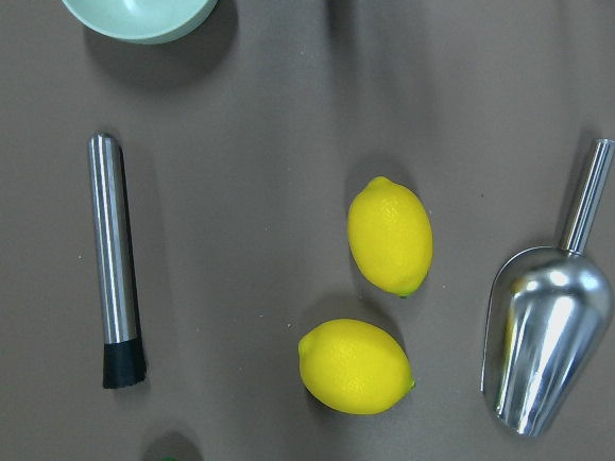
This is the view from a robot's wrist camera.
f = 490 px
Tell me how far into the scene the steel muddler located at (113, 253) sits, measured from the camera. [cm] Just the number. 40.0
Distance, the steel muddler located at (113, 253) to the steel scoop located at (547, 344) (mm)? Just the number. 354
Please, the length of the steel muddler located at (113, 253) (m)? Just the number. 0.203
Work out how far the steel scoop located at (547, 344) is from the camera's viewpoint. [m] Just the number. 0.383
